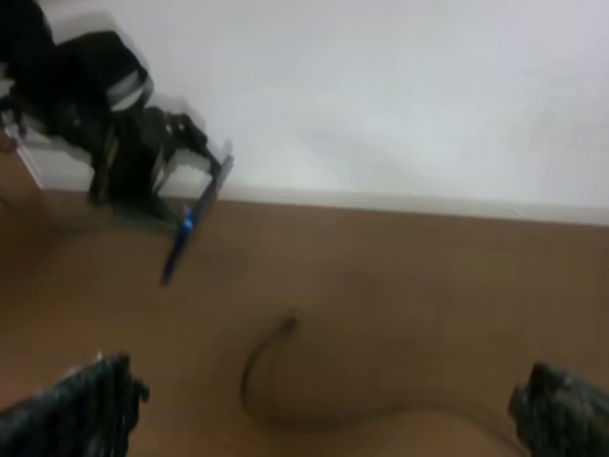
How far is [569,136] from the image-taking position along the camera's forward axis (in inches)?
19.36

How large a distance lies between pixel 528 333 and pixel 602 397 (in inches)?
15.25

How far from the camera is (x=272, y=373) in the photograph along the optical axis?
1.399ft

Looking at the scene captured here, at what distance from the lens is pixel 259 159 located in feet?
2.359

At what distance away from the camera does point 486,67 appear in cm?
49.0

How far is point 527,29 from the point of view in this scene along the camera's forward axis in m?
0.450

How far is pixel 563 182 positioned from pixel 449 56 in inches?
8.90

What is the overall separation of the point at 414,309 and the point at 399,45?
0.332m

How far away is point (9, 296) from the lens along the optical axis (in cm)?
64.3

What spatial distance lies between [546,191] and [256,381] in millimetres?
447

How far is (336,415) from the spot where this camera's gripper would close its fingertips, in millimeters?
309

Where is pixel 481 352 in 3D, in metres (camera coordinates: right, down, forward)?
(0.176, 0.123, 0.396)

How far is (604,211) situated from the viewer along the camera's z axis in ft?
1.709

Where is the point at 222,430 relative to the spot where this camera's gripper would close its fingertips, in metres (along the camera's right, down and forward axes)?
(-0.081, 0.151, 0.287)

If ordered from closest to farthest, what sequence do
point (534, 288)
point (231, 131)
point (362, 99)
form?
point (534, 288) → point (362, 99) → point (231, 131)

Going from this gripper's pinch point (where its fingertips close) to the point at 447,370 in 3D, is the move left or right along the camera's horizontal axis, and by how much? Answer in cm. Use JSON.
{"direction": "right", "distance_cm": 13.1}

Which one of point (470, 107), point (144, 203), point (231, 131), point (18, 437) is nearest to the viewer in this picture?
point (18, 437)

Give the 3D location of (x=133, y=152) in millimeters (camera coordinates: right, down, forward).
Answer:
(-154, -68, 383)

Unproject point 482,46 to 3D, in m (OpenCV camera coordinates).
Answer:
(0.215, -0.219, 0.479)

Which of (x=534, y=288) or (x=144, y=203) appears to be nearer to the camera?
(x=144, y=203)

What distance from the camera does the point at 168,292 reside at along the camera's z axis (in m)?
0.577

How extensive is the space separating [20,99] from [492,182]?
21.90 inches

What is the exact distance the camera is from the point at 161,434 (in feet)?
1.286

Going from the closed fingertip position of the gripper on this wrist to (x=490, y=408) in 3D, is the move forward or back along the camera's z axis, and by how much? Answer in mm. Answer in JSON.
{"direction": "forward", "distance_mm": 252}

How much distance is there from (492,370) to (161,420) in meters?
0.320

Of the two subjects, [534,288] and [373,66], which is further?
[373,66]

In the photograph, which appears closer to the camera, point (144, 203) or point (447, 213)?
point (144, 203)
